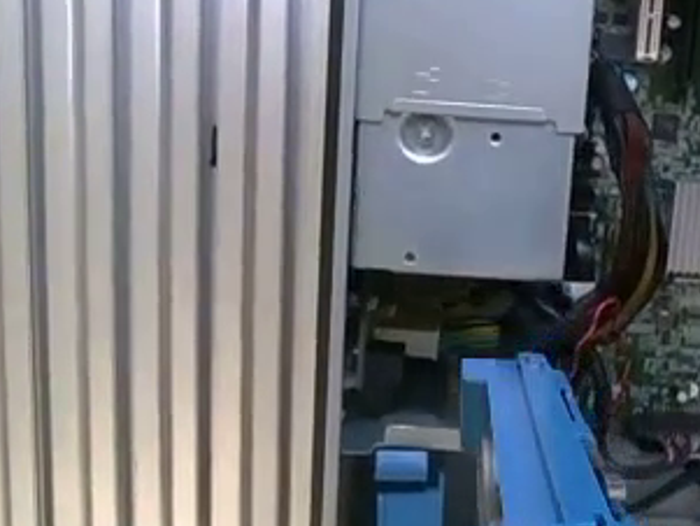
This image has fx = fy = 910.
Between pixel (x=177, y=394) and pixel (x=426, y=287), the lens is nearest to pixel (x=426, y=287).
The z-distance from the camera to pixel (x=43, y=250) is 459 mm.
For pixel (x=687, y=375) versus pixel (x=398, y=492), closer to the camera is pixel (x=398, y=492).
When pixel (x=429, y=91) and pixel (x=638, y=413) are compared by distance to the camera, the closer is pixel (x=429, y=91).
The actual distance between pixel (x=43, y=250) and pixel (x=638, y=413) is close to 294 mm.
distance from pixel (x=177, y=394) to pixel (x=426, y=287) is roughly 174 mm
